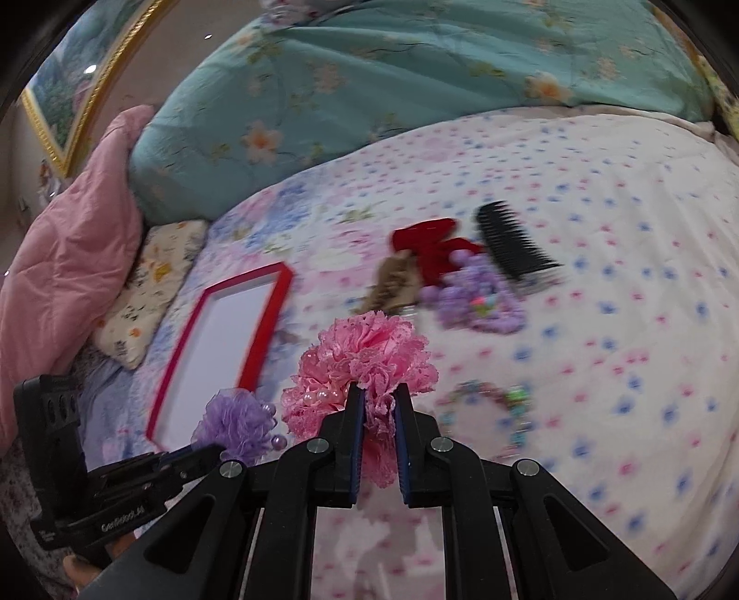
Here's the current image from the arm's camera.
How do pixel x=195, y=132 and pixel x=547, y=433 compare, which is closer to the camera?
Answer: pixel x=547, y=433
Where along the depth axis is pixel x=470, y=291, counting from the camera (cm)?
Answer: approximately 21.4 centimeters
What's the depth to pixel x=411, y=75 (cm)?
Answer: approximately 35.9 centimeters
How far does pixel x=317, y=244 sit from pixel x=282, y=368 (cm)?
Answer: approximately 19.8 centimeters
